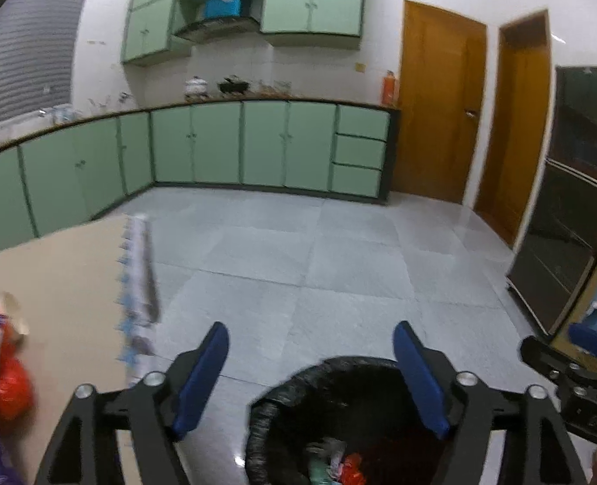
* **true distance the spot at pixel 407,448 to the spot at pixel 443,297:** 0.86 m
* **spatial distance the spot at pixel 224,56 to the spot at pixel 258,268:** 2.32 m
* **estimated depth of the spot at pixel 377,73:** 2.09 m
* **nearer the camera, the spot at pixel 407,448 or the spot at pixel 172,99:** the spot at pixel 407,448
